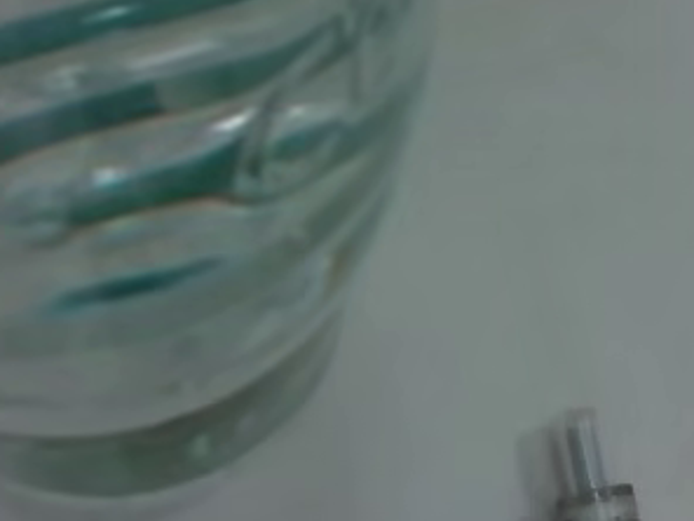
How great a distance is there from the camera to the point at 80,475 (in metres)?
0.19

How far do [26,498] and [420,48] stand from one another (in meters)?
0.09

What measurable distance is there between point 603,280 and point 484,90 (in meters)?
0.03

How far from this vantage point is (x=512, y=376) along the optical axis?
19.9 cm

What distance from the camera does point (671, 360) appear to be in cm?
20.1

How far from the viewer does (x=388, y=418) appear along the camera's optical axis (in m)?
0.20

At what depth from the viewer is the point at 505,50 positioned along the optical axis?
0.695ft

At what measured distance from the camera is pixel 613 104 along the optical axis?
0.21m

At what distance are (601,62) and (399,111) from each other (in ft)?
0.10

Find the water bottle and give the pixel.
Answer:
(26, 76)

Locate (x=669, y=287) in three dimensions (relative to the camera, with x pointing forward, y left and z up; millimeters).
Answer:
(204, -45, -4)

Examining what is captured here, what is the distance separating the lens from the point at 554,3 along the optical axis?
0.21 meters

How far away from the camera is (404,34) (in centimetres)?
21.0

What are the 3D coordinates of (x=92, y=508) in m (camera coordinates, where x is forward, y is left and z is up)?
(0.193, 0.034, -0.033)
